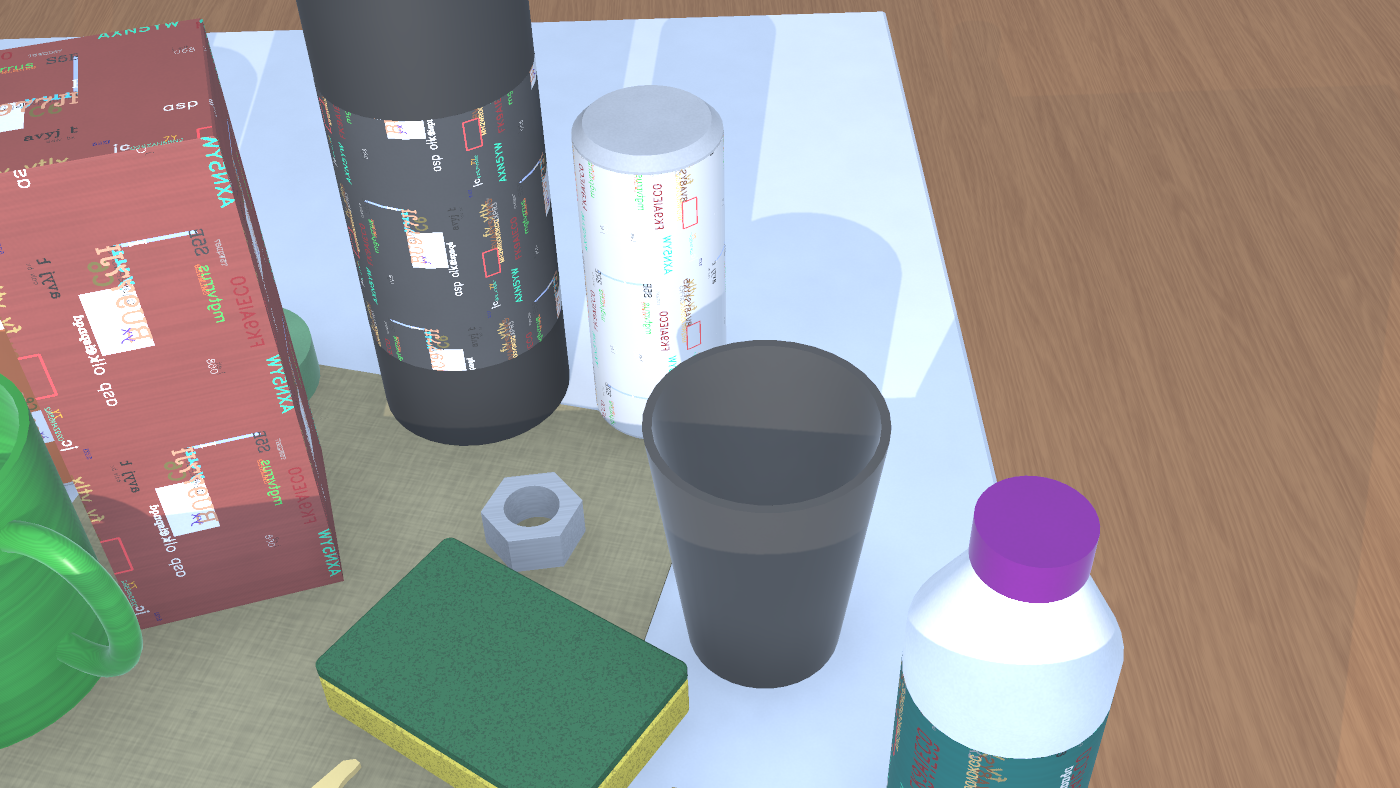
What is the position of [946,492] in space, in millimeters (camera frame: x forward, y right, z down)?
(562, 94, 38)

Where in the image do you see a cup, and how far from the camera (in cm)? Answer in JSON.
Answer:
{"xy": [765, 452], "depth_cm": 50.0}

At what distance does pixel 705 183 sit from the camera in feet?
1.662

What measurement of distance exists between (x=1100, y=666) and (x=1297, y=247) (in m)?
1.764

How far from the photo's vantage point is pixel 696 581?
0.464 m

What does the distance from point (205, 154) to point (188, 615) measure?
0.189 m

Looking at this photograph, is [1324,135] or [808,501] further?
[1324,135]

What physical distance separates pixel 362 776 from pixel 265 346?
14.1 centimetres

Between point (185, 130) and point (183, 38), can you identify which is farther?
point (183, 38)

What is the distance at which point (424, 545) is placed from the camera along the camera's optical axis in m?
0.546

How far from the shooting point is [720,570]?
449 millimetres

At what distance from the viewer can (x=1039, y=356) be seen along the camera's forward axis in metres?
1.818

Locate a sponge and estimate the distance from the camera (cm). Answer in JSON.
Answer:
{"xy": [502, 680], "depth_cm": 47.1}

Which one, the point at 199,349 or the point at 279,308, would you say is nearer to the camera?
the point at 199,349

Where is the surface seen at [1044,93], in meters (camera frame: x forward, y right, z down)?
(2.262, 0.529, -0.462)

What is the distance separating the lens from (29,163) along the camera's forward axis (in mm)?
397

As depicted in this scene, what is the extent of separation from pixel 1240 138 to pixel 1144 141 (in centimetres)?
14.1

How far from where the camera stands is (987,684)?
0.365 metres

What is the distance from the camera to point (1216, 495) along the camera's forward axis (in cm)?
164.1
